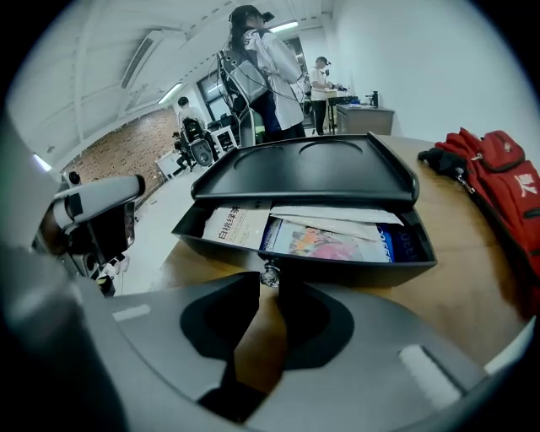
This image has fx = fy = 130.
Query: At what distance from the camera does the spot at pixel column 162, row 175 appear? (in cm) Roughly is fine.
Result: 366
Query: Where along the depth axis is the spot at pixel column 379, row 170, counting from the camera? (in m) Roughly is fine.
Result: 0.10
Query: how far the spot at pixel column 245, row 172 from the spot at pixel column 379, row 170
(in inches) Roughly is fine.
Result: 6
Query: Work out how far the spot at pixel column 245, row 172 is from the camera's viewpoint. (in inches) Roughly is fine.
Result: 6
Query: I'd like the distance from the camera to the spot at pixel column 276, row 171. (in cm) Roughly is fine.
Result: 15
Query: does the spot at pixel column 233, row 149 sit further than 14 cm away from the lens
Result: yes
